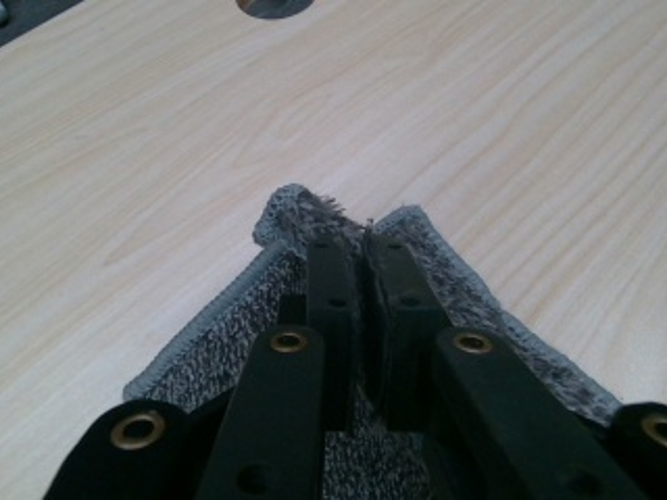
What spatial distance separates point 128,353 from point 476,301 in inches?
5.47

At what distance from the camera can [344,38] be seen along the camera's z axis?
0.828ft

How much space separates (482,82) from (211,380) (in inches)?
7.61

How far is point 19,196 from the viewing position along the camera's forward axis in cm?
21.2

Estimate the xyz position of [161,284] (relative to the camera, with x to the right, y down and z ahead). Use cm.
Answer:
(-7.3, 1.5, 18.9)

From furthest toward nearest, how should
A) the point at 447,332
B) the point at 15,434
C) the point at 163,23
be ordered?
the point at 163,23 > the point at 15,434 > the point at 447,332

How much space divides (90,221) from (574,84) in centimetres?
24.5

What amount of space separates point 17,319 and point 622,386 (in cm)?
23.9

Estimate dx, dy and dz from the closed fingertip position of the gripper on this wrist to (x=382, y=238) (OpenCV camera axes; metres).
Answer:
(0.008, -0.011, 0.005)

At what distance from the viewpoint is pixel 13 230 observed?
20.3cm

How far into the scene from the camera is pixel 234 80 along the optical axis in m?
0.241

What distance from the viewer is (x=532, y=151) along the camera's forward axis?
214 millimetres

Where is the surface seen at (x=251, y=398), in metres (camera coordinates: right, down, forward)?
(-0.011, 0.020, 0.060)

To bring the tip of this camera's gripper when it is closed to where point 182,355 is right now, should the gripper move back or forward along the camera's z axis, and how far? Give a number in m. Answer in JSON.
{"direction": "forward", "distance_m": 0.055}

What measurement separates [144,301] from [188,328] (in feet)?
0.087

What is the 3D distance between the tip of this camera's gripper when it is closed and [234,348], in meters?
0.074

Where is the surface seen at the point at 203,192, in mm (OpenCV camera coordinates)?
(-61, -27, 209)

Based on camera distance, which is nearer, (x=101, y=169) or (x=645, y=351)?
(x=645, y=351)

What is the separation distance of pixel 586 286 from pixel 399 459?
0.340ft

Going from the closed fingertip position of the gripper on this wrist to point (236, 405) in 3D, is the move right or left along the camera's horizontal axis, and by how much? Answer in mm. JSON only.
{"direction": "left", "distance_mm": 18}

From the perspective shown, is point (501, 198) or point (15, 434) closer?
point (15, 434)

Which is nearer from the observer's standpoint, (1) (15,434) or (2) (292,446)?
(2) (292,446)

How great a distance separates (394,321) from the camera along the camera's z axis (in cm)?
8.1

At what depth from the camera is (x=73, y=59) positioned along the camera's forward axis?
0.254 m

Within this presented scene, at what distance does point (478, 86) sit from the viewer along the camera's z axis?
233 mm

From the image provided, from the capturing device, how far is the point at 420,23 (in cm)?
25.5

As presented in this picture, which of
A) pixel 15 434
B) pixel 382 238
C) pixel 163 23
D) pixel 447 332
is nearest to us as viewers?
pixel 447 332
